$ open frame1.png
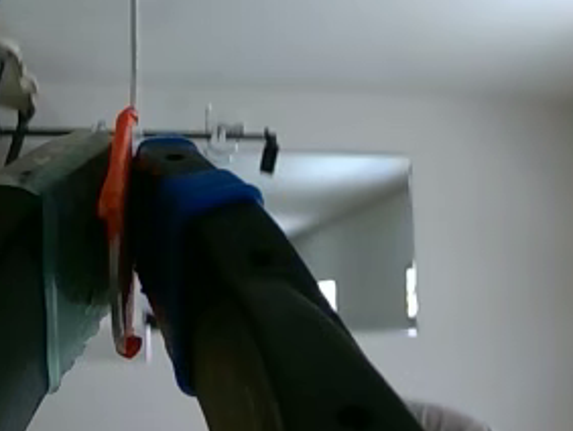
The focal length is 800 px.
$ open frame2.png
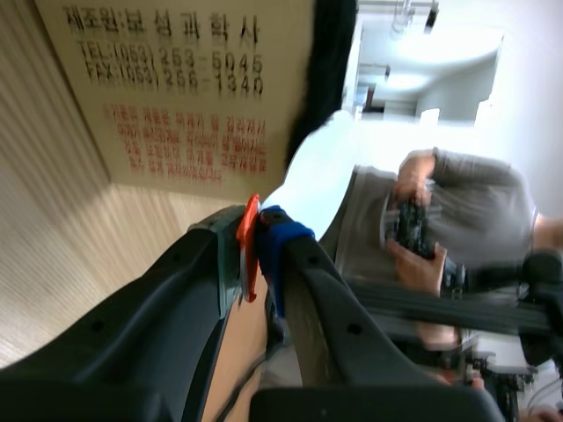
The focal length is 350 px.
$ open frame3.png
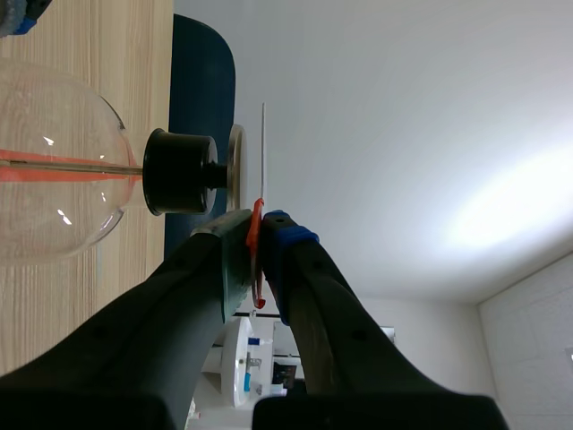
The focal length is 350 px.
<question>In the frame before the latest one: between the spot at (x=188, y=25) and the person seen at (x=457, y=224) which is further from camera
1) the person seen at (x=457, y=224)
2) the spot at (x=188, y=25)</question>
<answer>1</answer>
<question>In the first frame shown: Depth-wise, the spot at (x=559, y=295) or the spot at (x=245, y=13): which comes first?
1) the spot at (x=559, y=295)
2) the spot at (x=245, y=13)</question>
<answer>2</answer>
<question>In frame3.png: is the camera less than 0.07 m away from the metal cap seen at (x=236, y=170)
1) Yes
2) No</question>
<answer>2</answer>
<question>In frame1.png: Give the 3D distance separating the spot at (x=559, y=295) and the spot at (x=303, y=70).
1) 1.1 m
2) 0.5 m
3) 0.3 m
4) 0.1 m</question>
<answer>1</answer>
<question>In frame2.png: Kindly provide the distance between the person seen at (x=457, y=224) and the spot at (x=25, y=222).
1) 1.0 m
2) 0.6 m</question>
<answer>1</answer>
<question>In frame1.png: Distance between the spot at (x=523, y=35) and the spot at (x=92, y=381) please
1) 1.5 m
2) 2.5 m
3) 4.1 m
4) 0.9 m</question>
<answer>1</answer>
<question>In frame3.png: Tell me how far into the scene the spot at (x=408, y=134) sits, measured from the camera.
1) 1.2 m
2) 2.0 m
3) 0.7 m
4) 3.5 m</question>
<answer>1</answer>
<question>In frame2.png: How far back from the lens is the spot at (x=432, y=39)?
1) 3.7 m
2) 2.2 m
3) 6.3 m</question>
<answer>2</answer>
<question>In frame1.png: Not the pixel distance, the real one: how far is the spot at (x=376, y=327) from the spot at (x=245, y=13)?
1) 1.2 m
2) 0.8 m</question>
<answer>1</answer>
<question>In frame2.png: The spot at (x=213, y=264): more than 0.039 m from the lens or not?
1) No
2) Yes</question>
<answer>2</answer>
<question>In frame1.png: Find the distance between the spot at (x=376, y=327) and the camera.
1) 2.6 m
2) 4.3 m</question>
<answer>1</answer>
